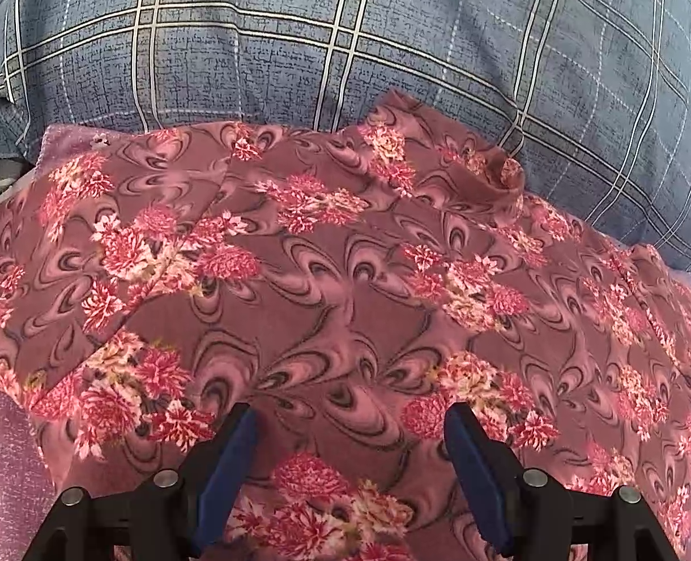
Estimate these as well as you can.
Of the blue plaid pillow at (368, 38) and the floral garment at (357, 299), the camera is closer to the floral garment.
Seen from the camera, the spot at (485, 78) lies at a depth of 20.2 cm.
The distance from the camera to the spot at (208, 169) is 18.3 cm.
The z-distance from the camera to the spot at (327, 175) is 20.2 cm.
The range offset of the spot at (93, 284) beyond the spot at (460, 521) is 2.2 cm.
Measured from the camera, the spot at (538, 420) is 13.3 cm away.
